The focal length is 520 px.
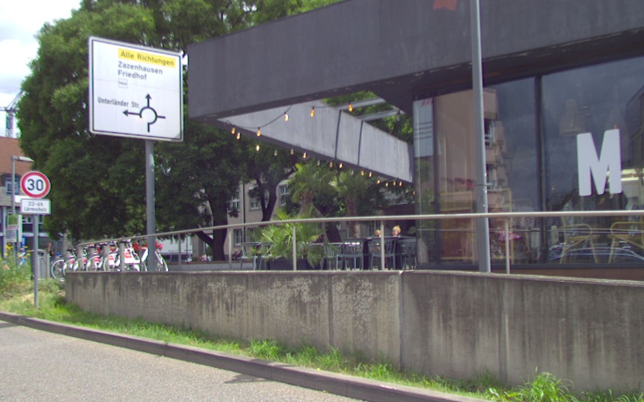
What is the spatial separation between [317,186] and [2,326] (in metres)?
8.46

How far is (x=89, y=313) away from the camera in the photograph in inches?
433

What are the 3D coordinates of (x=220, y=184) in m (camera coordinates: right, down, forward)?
(-4.41, -0.68, 22.83)

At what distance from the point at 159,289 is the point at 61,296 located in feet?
15.6

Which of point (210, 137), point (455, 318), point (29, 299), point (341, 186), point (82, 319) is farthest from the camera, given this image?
point (210, 137)

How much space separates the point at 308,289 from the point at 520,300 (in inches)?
102

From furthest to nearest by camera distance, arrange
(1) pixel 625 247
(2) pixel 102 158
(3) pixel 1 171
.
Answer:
1. (3) pixel 1 171
2. (2) pixel 102 158
3. (1) pixel 625 247

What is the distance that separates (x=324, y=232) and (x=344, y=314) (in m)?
4.41

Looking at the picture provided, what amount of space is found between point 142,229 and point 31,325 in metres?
38.8

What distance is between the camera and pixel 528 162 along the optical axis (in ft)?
37.2

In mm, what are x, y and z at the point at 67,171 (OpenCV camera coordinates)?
(-11641, -1307, 23725)

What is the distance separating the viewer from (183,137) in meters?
10.8

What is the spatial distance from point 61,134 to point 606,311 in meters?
28.1

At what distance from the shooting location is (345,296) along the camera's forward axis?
5.95 meters

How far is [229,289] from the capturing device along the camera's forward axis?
7.47m

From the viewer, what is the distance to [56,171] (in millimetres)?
24013

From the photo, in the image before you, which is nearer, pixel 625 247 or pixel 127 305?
pixel 625 247

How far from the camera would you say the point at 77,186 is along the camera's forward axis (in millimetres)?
23351

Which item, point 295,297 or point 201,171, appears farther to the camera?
point 201,171

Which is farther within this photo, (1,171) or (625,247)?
(1,171)

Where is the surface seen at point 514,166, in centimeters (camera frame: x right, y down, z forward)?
(416, -70, 1156)

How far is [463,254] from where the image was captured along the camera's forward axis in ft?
28.8

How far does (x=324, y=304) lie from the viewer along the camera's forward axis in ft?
20.3
